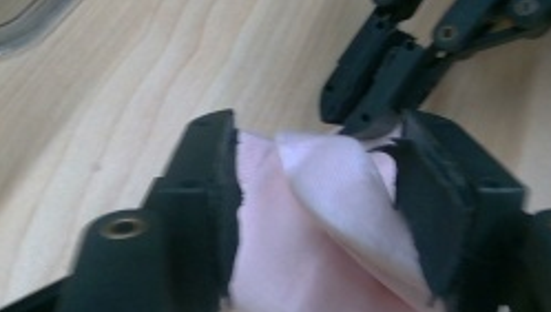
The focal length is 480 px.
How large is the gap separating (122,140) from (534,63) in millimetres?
183

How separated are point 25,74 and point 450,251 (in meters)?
0.20

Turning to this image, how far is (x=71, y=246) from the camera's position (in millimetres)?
172

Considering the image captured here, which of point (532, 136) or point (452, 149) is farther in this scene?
point (532, 136)

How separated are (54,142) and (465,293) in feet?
0.56

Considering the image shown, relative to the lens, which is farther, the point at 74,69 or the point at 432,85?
the point at 74,69

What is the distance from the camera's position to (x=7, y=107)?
0.680ft

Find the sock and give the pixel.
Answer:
[313,275]

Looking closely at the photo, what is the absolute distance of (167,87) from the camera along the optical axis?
8.32 inches

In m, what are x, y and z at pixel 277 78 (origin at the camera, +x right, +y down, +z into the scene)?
(0.001, -0.034, 0.212)

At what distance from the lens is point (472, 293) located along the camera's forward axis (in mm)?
79

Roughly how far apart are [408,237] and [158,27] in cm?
17.6

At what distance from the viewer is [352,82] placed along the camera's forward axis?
0.16 m

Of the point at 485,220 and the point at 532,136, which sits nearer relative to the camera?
the point at 485,220

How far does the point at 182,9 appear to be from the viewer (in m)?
0.24

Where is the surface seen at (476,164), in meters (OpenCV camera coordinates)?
(0.034, 0.002, 0.081)

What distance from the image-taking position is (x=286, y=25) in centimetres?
23.0

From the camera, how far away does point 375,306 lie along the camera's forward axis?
137 mm
